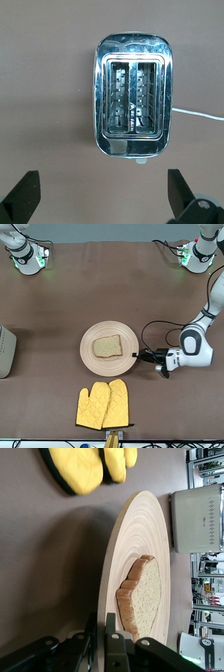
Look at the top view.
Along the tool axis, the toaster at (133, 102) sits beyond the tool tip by 10.5 inches.
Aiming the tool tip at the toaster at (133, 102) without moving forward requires 1.7 inches to the right and 0.5 inches up.
